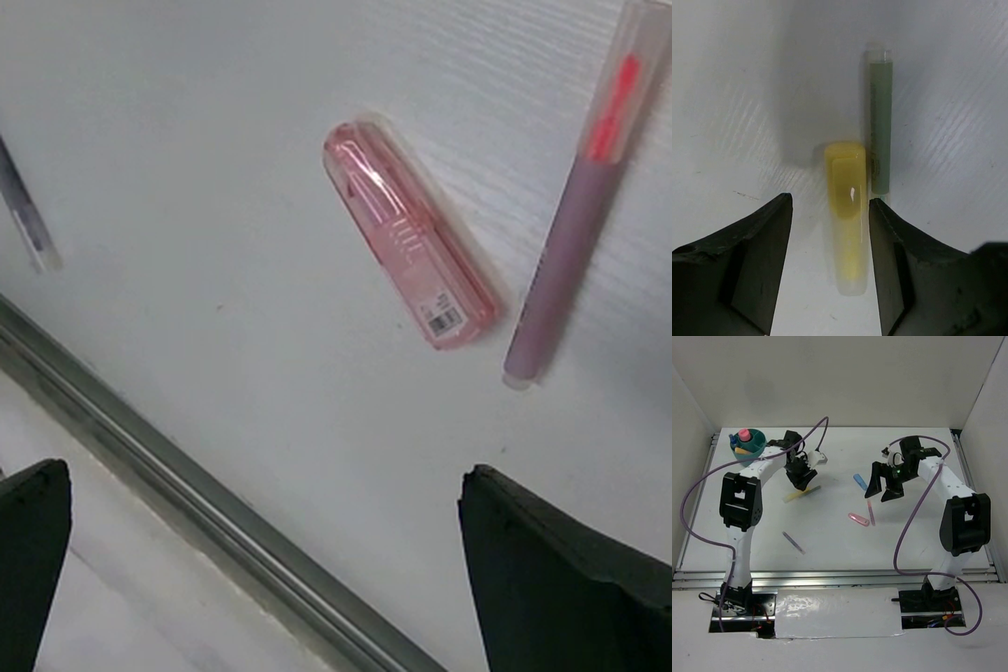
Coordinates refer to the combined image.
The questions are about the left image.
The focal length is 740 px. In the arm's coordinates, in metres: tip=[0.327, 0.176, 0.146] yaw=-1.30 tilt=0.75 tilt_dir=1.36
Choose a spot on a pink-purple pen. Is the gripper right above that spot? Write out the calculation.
Pink-purple pen: pixel (583, 191)
Where the gripper would land: (527, 287)
Gap right in the picture ≈ 0.012 m
Gap up in the picture ≈ 0.032 m
Picture right, in the arm's axes = (cos(yaw), sin(yaw)) = (cos(-1.30), sin(-1.30)) = (0.267, -0.964)
Picture up, in the arm's axes = (-sin(yaw), cos(yaw)) = (0.964, 0.267)
Move = gap right × picture right + gap up × picture up = 0.012 × (0.267, -0.964) + 0.032 × (0.964, 0.267) = (0.034, -0.003) m
New position = tip + move = (0.327, 0.176) + (0.034, -0.003) = (0.361, 0.173) m
Length of the move = √(0.034² + (-0.003)²) = 0.034 m
Lined up (within 0.02 m)? 0.034 ≥ 0.02, so no
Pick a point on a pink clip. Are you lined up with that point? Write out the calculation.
Pink clip: pixel (410, 234)
Where the gripper would land: (527, 287)
Gap right in the picture ≈ -0.041 m
Gap up in the picture ≈ 0.008 m
Picture right, in the arm's axes = (cos(yaw), sin(yaw)) = (cos(-1.30), sin(-1.30)) = (0.267, -0.964)
Picture up, in the arm's axes = (-sin(yaw), cos(yaw)) = (0.964, 0.267)
Move = gap right × picture right + gap up × picture up = -0.041 × (0.267, -0.964) + 0.008 × (0.964, 0.267) = (-0.003, 0.042) m
New position = tip + move = (0.327, 0.176) + (-0.003, 0.042) = (0.324, 0.218) m
Length of the move = √((-0.003)² + 0.042²) = 0.042 m
Lined up (within 0.02 m)? 0.042 ≥ 0.02, so no
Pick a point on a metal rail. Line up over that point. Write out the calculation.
Metal rail: pixel (219, 519)
Where the gripper would land: (527, 287)
Gap right in the picture ≈ -0.163 m
Gap up in the picture ≈ -0.200 m
Picture right, in the arm's axes = (cos(yaw), sin(yaw)) = (cos(-1.30), sin(-1.30)) = (0.267, -0.964)
Picture up, in the arm's axes = (-sin(yaw), cos(yaw)) = (0.964, 0.267)
Move = gap right × picture right + gap up × picture up = -0.163 × (0.267, -0.964) + (-0.200) × (0.964, 0.267) = (-0.236, 0.104) m
New position = tip + move = (0.327, 0.176) + (-0.236, 0.104) = (0.091, 0.280) m
Length of the move = √((-0.236)² + 0.104²) = 0.258 m
Lined up already (within 0.02 m)? 0.258 ≥ 0.02, so no
